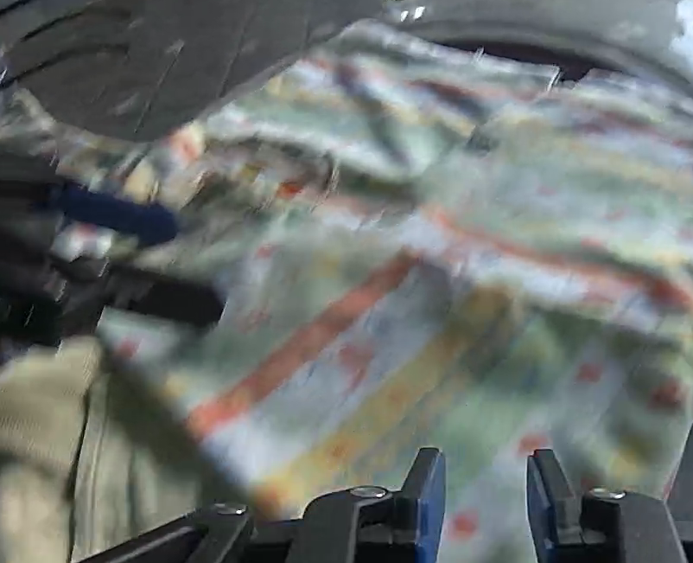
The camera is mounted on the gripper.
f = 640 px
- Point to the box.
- The camera can't see the box from here.
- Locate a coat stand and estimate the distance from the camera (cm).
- I can't see the coat stand here.
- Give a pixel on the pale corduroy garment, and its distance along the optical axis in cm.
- x=18, y=455, 20.7 cm
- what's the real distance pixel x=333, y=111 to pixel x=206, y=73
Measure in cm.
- ~14.4 cm
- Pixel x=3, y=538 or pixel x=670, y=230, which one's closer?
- pixel x=3, y=538
